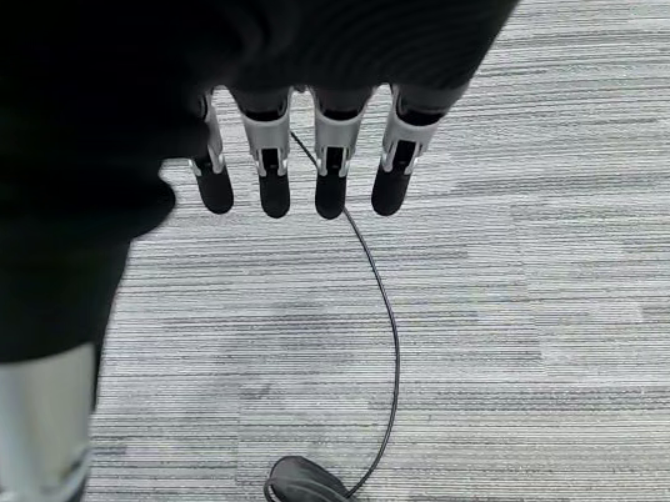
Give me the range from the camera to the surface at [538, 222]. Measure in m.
Around 0.700 meters.
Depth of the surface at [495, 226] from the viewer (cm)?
It's 69.8 centimeters away.
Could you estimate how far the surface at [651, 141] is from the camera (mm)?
Estimated at 764 millimeters.
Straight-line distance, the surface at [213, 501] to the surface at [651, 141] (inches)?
I get 37.1 inches.
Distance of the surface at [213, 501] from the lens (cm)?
Estimated at 53.1 centimeters.
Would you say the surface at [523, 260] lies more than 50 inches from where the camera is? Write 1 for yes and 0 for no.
0
